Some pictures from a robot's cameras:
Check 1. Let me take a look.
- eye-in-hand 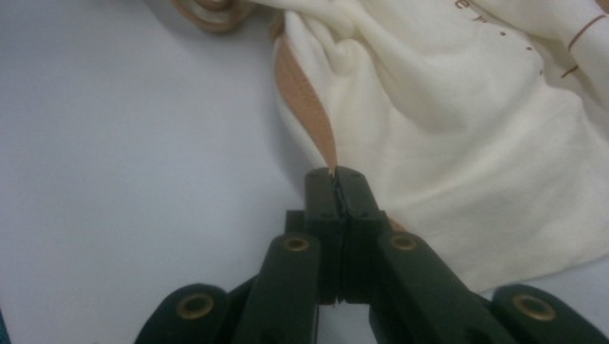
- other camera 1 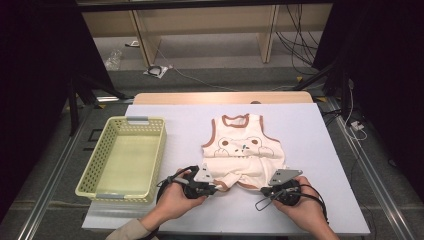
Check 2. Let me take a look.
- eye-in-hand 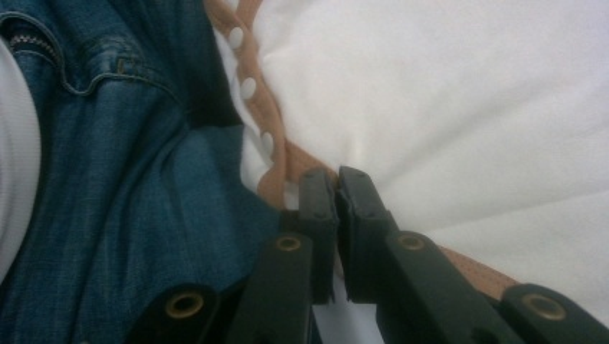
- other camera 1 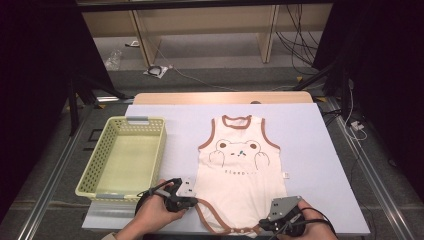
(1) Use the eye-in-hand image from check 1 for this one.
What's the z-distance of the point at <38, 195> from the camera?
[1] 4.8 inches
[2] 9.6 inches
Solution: [1]
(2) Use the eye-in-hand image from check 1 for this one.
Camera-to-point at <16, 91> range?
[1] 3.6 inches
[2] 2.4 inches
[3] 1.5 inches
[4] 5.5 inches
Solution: [4]
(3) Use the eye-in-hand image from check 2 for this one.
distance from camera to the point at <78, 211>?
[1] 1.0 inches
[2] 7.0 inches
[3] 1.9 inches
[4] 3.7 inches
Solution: [2]
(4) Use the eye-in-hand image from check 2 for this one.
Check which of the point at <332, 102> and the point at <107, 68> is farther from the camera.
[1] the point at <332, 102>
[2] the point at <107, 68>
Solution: [2]
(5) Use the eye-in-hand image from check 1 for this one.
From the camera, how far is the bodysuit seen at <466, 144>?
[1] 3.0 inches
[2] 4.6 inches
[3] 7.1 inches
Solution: [2]
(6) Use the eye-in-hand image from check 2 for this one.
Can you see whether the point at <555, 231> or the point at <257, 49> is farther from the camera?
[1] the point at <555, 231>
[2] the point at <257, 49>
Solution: [2]
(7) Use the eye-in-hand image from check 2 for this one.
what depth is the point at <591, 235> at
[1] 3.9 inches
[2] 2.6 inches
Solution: [1]
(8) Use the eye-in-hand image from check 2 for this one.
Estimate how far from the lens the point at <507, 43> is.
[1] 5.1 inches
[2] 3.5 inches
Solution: [1]
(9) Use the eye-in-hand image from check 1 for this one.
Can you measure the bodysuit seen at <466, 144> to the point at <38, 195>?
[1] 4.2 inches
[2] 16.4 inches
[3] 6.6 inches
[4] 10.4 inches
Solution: [3]
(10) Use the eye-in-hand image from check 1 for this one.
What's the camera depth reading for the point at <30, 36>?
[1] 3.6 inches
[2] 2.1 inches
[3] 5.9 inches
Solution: [3]
